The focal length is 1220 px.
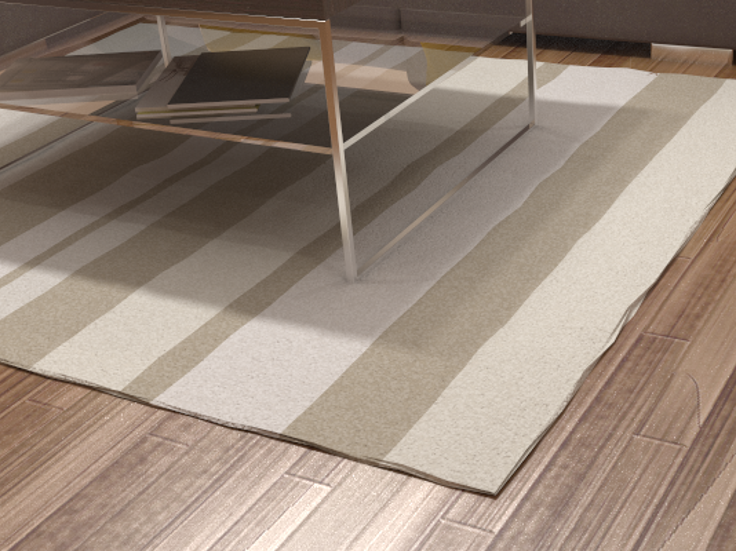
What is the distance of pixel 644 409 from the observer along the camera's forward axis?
6.04 ft

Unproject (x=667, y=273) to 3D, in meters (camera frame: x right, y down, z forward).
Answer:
(0.55, 0.00, 2.22)

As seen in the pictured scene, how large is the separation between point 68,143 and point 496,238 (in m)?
1.24

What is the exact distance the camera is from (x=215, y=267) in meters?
2.38

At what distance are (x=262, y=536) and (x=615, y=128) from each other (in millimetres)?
1556

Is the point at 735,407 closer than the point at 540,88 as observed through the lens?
Yes

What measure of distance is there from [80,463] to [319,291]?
591 millimetres

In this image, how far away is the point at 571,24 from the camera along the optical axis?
334 cm

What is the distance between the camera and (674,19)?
3.19 metres

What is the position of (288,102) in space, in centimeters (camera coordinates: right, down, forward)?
(-15, -34, 241)

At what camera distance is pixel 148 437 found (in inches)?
74.8

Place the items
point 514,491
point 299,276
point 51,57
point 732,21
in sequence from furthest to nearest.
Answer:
point 732,21, point 51,57, point 299,276, point 514,491

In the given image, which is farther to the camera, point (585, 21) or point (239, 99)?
point (585, 21)

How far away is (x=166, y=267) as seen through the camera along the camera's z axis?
240 cm

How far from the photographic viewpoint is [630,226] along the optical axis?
238 cm

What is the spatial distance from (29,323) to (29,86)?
610mm

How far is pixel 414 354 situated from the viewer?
6.66ft

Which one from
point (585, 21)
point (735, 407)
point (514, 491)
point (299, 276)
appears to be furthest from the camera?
point (585, 21)

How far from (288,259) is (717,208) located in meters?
0.86

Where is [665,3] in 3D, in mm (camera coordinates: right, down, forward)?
(773, -707, 3180)

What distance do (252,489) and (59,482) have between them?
0.30 m

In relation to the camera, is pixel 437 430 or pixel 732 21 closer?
pixel 437 430

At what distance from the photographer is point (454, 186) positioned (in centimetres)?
264
